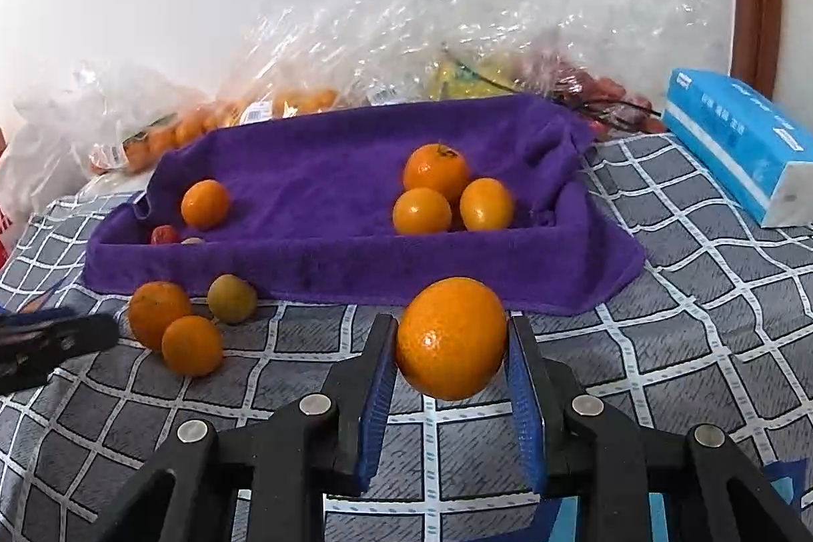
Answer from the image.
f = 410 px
Width of the orange at pixel x=452, y=330 please. (in mm) Return JSON.

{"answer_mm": 30}

please estimate depth for the blue tissue pack at pixel x=760, y=156
(in mm) Return JSON.

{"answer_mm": 213}

